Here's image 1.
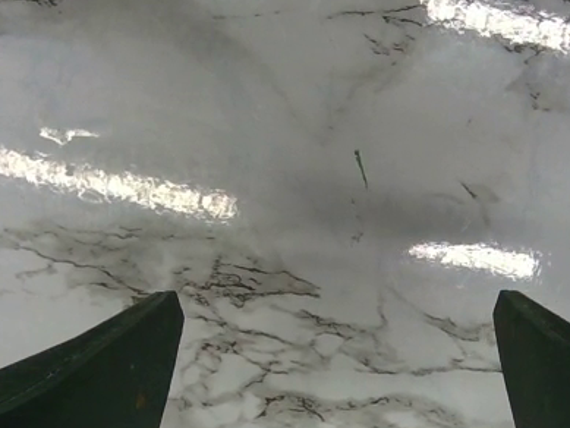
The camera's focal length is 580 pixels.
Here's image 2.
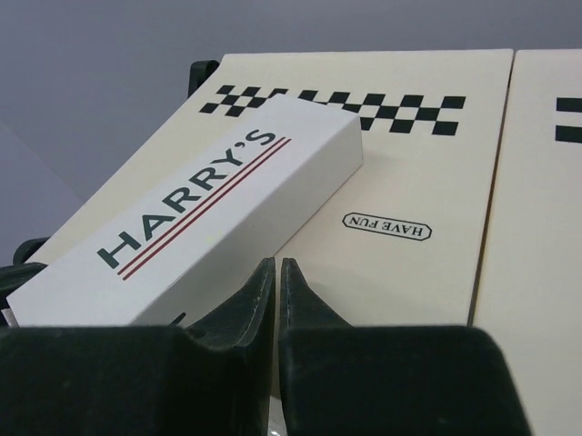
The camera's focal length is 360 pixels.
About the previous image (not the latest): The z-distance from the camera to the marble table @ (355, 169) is 0.193 m.
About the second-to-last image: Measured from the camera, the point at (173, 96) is 0.196 m away.
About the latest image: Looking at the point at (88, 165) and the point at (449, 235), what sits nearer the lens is the point at (449, 235).
